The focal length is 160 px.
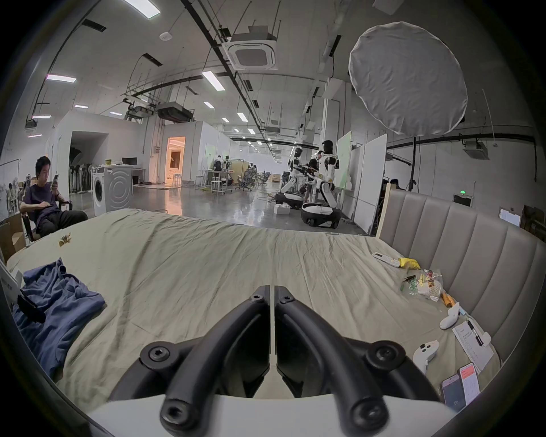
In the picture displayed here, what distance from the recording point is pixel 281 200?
399.9 cm

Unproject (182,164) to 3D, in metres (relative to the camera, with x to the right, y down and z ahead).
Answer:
(-3.942, -2.373, 6.068)

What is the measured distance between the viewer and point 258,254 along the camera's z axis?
24.63 inches

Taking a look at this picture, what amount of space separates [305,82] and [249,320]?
280.75 inches

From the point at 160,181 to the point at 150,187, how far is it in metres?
1.090

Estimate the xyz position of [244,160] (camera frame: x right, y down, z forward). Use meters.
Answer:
(-1.296, -2.622, 6.866)

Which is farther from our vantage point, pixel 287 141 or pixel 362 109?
pixel 287 141

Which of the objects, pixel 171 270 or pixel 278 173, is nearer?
pixel 171 270

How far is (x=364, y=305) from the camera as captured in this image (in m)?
0.372

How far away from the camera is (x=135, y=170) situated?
5.117 metres

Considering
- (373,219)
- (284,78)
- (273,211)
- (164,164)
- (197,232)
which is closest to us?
(197,232)

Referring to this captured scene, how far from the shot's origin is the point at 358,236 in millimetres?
972

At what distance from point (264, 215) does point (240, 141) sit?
16.362ft

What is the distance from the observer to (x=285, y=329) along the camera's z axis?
0.243 ft

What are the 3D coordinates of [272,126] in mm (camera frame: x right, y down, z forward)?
(-38, -4500, 7057)

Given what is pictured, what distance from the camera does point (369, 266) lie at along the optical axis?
1.935ft

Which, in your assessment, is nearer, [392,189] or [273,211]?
[392,189]

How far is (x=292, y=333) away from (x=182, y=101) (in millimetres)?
8243

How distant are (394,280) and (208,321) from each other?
64.1 centimetres

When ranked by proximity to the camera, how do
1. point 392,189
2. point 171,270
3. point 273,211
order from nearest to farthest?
point 171,270
point 392,189
point 273,211

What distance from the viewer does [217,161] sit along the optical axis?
5.707 m

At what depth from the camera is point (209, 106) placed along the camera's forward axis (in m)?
5.882

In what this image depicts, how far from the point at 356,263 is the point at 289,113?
788.8 cm
